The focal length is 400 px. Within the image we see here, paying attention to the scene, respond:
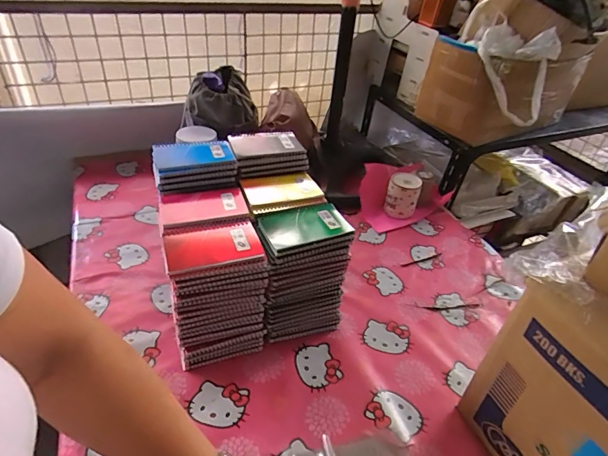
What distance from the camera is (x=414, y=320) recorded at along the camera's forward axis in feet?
2.507

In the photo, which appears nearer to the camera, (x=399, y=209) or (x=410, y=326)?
(x=410, y=326)

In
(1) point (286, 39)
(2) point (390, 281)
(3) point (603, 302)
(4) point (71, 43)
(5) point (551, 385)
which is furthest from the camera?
(1) point (286, 39)

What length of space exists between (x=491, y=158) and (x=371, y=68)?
52.7 cm

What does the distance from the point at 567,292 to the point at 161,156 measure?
2.004 feet

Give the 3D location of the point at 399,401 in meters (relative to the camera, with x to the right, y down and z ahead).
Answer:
(0.153, 0.277, 0.635)

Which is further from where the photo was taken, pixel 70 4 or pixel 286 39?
pixel 286 39

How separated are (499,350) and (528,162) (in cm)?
127.8

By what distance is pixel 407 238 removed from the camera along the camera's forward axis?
38.17 inches

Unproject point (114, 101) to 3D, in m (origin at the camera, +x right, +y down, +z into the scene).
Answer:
(-0.509, -0.338, 1.065)

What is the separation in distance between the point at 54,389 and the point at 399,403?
494 mm

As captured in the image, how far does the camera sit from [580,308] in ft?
1.326

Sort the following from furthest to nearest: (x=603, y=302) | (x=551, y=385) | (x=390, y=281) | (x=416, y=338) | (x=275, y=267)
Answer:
1. (x=390, y=281)
2. (x=416, y=338)
3. (x=275, y=267)
4. (x=551, y=385)
5. (x=603, y=302)

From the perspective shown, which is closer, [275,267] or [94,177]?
[275,267]

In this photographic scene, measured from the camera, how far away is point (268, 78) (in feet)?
3.988

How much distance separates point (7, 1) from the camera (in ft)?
2.796

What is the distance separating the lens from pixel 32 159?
1032 mm

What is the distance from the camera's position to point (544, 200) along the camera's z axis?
4.345 ft

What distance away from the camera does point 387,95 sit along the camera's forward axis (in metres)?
1.303

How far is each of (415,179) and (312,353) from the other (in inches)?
20.88

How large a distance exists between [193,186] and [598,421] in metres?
0.622

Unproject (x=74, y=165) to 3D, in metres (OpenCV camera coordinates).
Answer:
(-0.624, -0.170, 1.078)

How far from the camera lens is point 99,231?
34.88 inches
